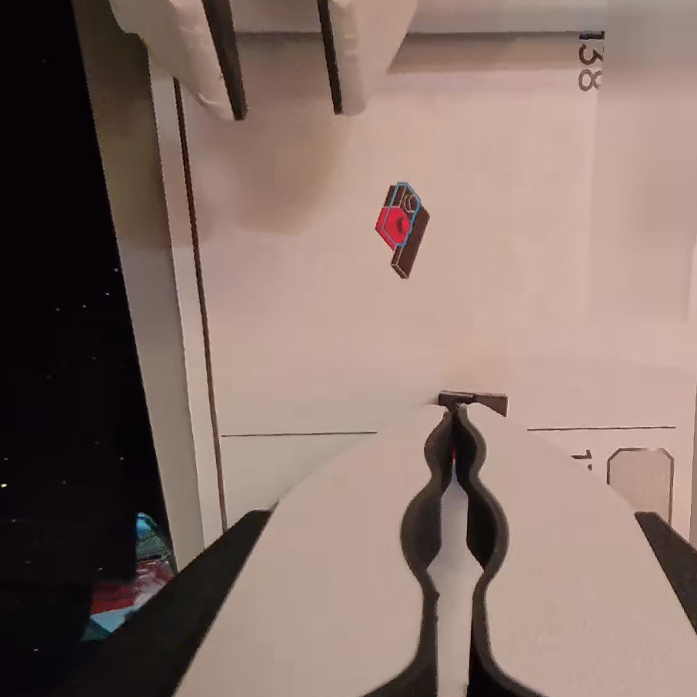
Q1. For this image, determine the depth of the spot at (571, 82). Give it in cm. Answer in a sentence.
A1. I'd say 14.5 cm.

Q2. How much is the distance from the spot at (571, 82) to the spot at (98, 65), in cm? Tell me briefly.
A2. Around 10.6 cm.

Q3. Which is the closer of the two, the spot at (621, 635) or the spot at (98, 65)? Answer in a sentence.
A3. The spot at (621, 635) is the nearer one.

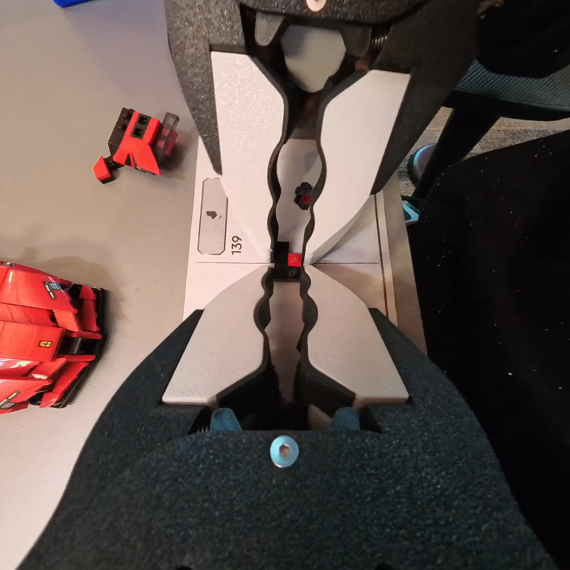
Q4. For this image, determine the depth of the spot at (151, 263). Give it in cm. Answer in a sentence.
A4. I'd say 14.7 cm.

Q5. How much is the distance from the spot at (151, 263) to the spot at (167, 321), in cm? Tell me briefly.
A5. Around 3.8 cm.

Q6. Which is the closer of the two, the spot at (322, 303) or the spot at (377, 394)? Answer in a sentence.
A6. The spot at (377, 394) is the nearer one.

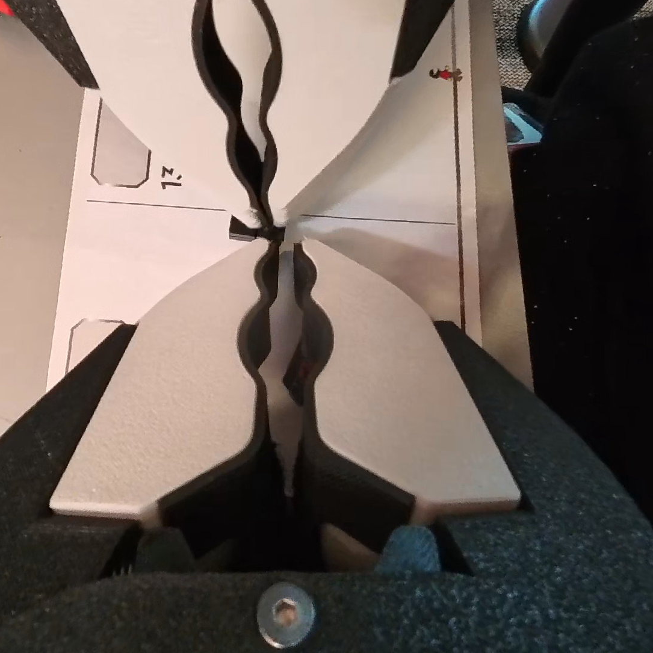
Q7. For this image, determine the depth of the spot at (21, 366). Give it in cm. Answer in a sentence.
A7. I'd say 13.0 cm.

Q8. How much is the distance from the spot at (431, 74) to the spot at (381, 267), in cm? Tell me briefly.
A8. Around 7.1 cm.

Q9. Which is the closer of the two, the spot at (381, 267) or the spot at (245, 611)? Answer in a sentence.
A9. The spot at (245, 611) is the nearer one.

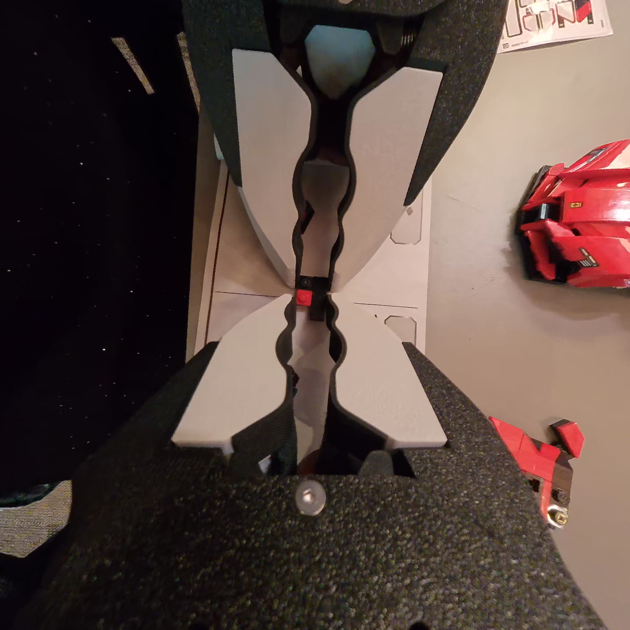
Q10. For this image, determine the depth of the spot at (328, 185). Give it in cm. Answer in a sentence.
A10. I'd say 15.5 cm.

Q11. How much is the distance from the spot at (629, 431) to the spot at (256, 76), in cm? Tell me briefly.
A11. Around 22.6 cm.

Q12. Which is the closer of the two, the spot at (93, 23) or the spot at (629, 431)? Answer in a sentence.
A12. The spot at (629, 431) is the nearer one.

